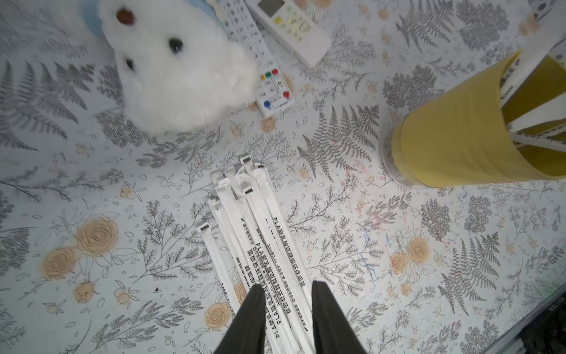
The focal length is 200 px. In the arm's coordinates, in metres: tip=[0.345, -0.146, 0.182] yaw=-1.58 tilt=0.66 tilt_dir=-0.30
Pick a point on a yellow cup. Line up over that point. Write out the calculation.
Yellow cup: pixel (453, 138)
Spot straight below the gripper: (259, 242)
Error right in the picture ~ 0.180 m
Error up in the picture ~ 0.102 m
Picture right, in the arm's axes = (cos(yaw), sin(yaw)) = (cos(-1.58), sin(-1.58)) = (-0.009, -1.000)
Picture up, in the arm's axes = (-sin(yaw), cos(yaw)) = (1.000, -0.009)
Move = error right * picture right + error up * picture up = 0.180 * (-0.009, -1.000) + 0.102 * (1.000, -0.009) = (0.100, -0.181) m
New position = tip + move = (0.345, -0.146) + (0.100, -0.181) = (0.445, -0.327) m
Distance to move = sqrt(0.100**2 + (-0.181)**2) = 0.207 m
Lined up before the move (within 0.02 m)? 0.207 >= 0.02, so no
